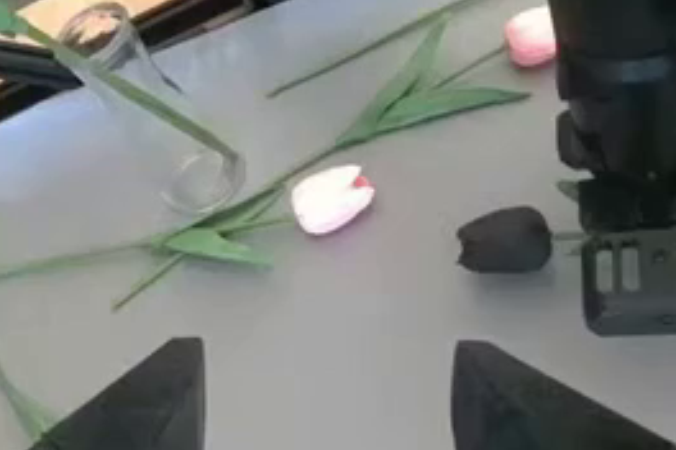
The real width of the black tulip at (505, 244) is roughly 1.8 inches.
